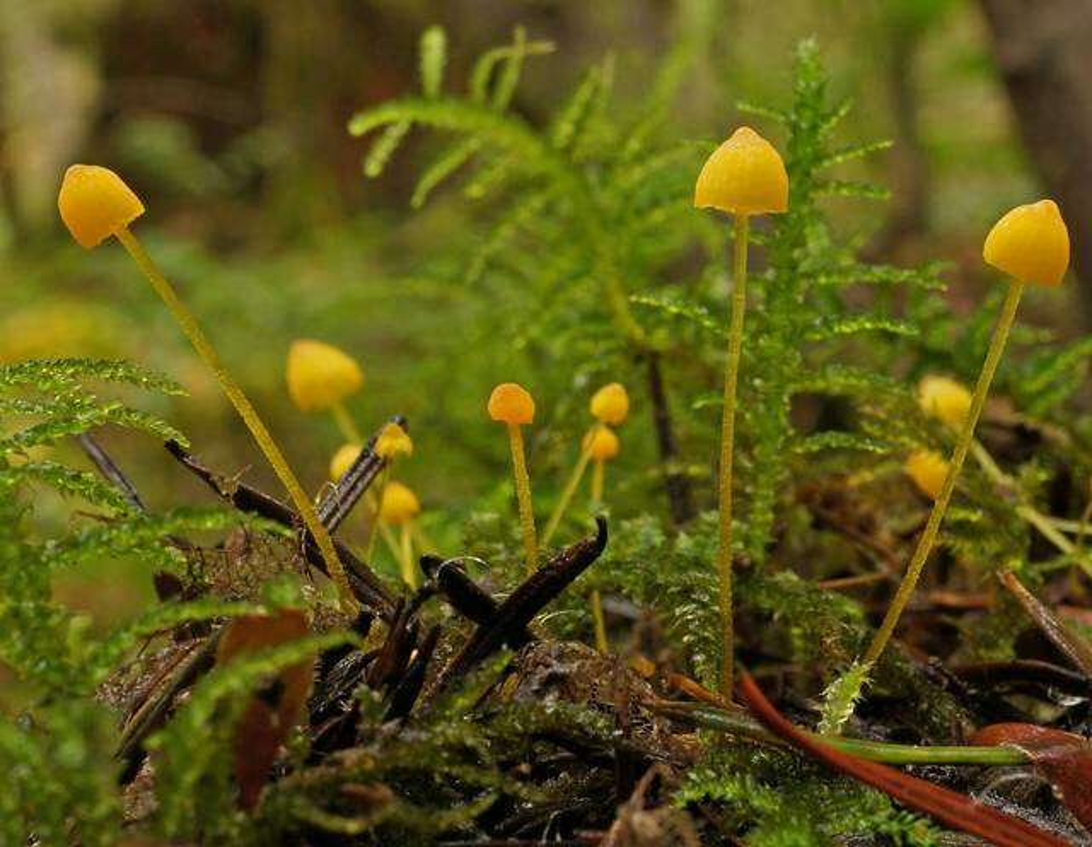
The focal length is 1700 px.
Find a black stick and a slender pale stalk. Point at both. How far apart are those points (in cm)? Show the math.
Black stick: pixel (290, 519), depth ≈ 13.8 cm
Slender pale stalk: pixel (727, 461), depth ≈ 12.9 cm
Gap in the image plane ≈ 3.5 cm
Depth gap = 13.8 − 12.9 = 0.9 cm
Total distance = √(gap in the image plane² + depth gap²) = √(3.5² + 0.9²) = 3.6 cm
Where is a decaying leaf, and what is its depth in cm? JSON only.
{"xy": [267, 700], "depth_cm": 11.4}
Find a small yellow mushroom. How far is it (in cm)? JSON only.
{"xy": [736, 193], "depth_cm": 12.1}
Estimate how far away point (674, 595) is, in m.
0.145
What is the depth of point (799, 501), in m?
0.178
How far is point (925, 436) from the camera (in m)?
0.166
